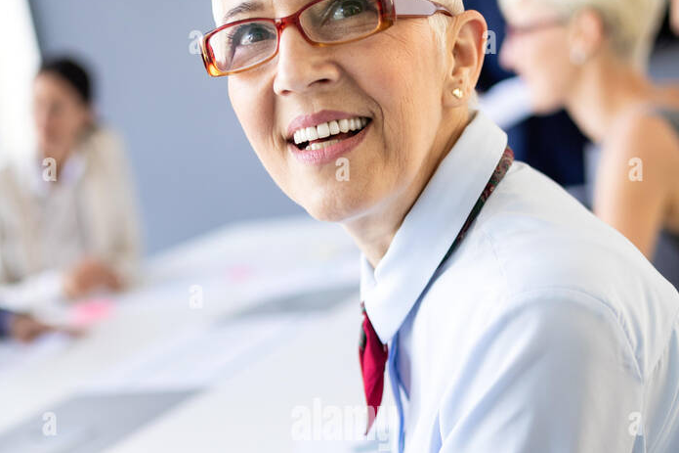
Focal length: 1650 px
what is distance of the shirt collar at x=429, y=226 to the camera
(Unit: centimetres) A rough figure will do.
Looks like 103 cm.
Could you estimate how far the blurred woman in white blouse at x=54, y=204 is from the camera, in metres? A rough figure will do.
The blurred woman in white blouse at x=54, y=204 sits about 3.17 m away.
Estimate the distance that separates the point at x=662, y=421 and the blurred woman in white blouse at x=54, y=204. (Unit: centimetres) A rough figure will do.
Estimated: 237 cm.
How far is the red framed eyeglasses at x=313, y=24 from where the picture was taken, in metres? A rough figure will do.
About 1.01 m from the camera.
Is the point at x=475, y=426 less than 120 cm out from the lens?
Yes.
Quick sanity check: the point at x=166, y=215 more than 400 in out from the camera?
No.
